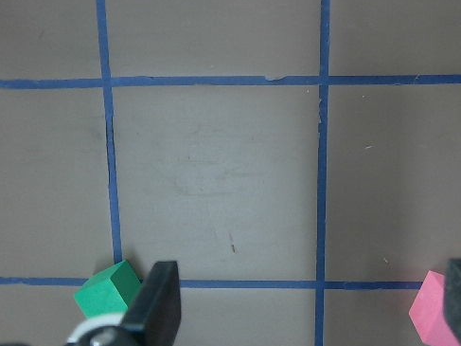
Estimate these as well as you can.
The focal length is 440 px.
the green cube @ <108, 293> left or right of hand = left
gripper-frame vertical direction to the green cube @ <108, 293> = down
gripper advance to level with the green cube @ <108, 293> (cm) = 28.7
